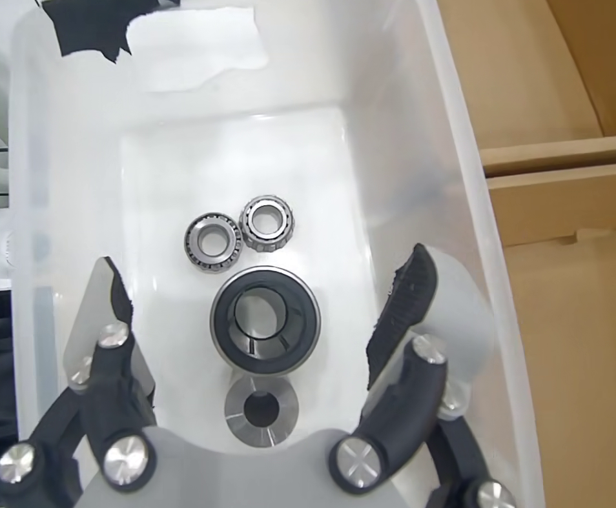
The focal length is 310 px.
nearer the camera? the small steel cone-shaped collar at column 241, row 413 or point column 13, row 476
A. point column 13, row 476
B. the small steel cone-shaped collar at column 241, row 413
A.
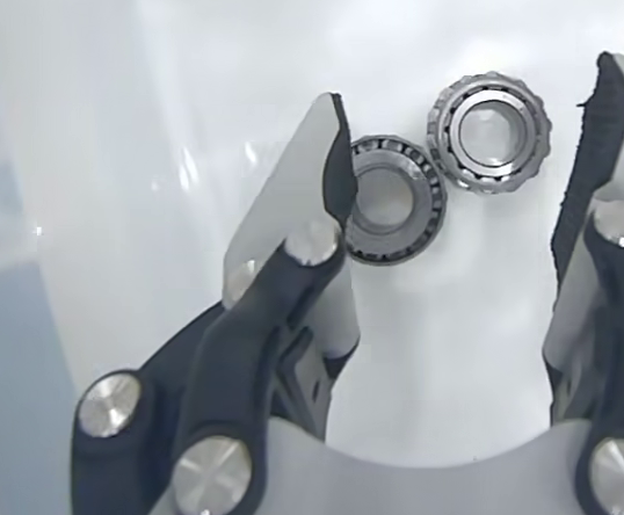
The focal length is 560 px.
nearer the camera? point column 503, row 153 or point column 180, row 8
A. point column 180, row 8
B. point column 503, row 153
B.
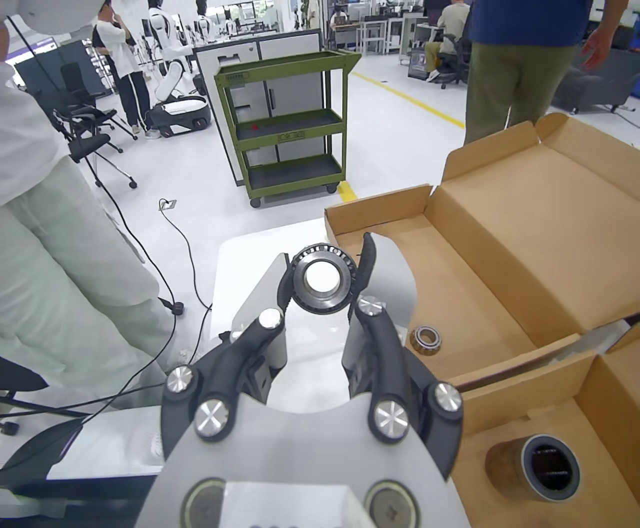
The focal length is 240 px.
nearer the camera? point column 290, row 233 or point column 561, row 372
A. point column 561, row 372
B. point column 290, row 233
A.
